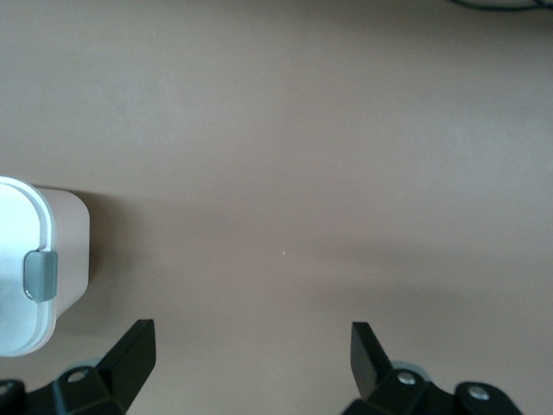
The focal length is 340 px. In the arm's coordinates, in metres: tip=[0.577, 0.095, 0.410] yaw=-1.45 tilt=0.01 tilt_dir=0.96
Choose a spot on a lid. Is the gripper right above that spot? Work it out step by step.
Lid: at (28, 238)
Spot straight below the gripper: (271, 217)
Offset right in the image ≈ -0.303 m
Offset up in the image ≈ -0.001 m
Image right, in the arm's axes = (cos(yaw), sin(yaw)) = (cos(-1.45), sin(-1.45)) = (0.121, -0.993)
Image up, in the arm's axes = (-sin(yaw), cos(yaw)) = (0.993, 0.121)
Move = offset right * image right + offset up * image up = -0.303 * (0.121, -0.993) + (-0.001) * (0.993, 0.121) = (-0.038, 0.301) m
New position = tip + move = (0.577, 0.095) + (-0.038, 0.301) = (0.539, 0.396) m
Length of the move = sqrt((-0.038)^2 + 0.301^2) = 0.303 m
Lined up (within 0.02 m)? 0.303 >= 0.02, so no
